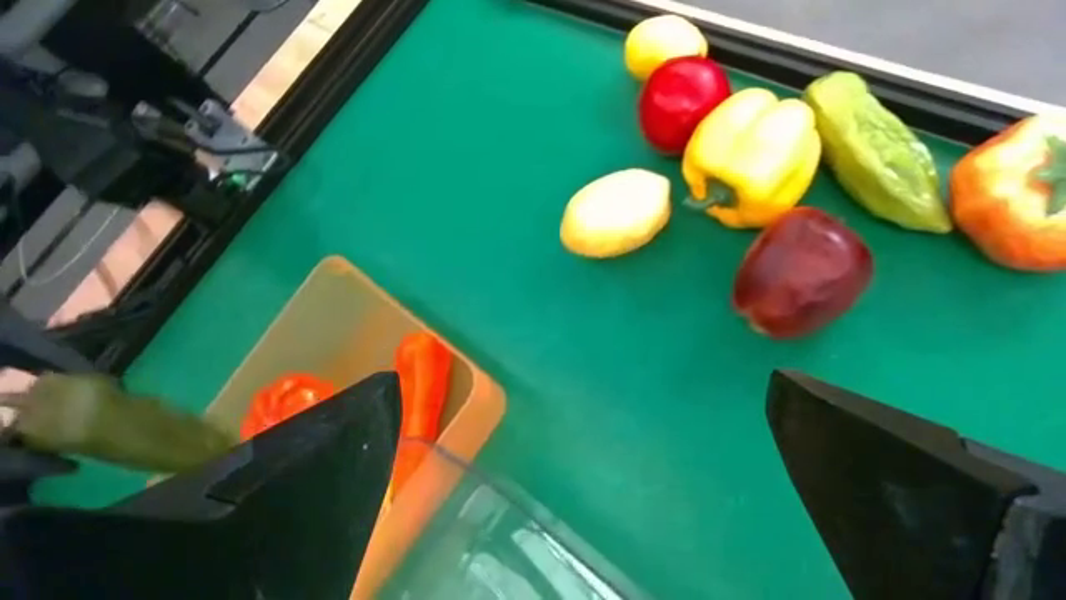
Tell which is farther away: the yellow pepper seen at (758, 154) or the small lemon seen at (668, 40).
The small lemon
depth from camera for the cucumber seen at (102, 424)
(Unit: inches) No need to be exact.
9 inches
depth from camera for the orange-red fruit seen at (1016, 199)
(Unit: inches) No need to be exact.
11 inches
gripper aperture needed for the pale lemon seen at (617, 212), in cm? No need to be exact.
6 centimeters
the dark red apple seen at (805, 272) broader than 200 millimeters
No
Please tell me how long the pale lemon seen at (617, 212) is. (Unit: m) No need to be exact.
0.08 meters
